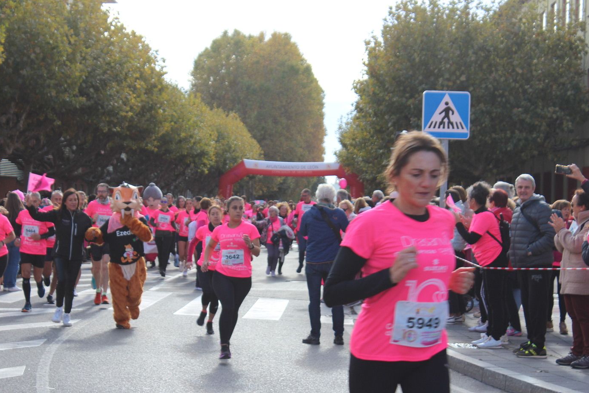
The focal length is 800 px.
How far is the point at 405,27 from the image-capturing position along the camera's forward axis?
2986 centimetres

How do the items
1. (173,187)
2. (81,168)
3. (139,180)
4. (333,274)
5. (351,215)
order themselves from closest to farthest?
(333,274) → (351,215) → (81,168) → (139,180) → (173,187)

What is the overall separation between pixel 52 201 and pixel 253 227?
5.16 metres

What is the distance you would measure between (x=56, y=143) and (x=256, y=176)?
39.6 meters

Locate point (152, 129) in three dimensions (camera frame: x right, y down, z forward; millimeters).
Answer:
(-6870, -3233, 38608)

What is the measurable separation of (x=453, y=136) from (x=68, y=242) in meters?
5.33

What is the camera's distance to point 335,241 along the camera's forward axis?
9754 millimetres

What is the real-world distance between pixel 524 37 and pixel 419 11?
3940mm

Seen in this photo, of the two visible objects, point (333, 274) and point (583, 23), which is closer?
point (333, 274)

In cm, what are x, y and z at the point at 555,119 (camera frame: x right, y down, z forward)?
(934, -276, 2870)

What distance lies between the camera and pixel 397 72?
29.8 metres

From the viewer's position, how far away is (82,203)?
38.4 feet

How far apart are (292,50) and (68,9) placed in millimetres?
45484

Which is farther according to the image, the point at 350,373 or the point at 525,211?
the point at 525,211

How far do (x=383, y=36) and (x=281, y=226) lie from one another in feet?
41.2

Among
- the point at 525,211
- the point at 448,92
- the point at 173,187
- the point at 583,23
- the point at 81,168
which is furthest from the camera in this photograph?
the point at 173,187

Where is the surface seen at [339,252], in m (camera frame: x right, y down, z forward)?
(0.20, 0.25, 3.57)

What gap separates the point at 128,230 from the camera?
10647 mm

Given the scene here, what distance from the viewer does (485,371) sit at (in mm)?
7552

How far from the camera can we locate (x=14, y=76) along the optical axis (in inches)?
1039

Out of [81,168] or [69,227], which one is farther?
[81,168]

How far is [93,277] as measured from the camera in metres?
14.2

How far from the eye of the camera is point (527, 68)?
1134 inches
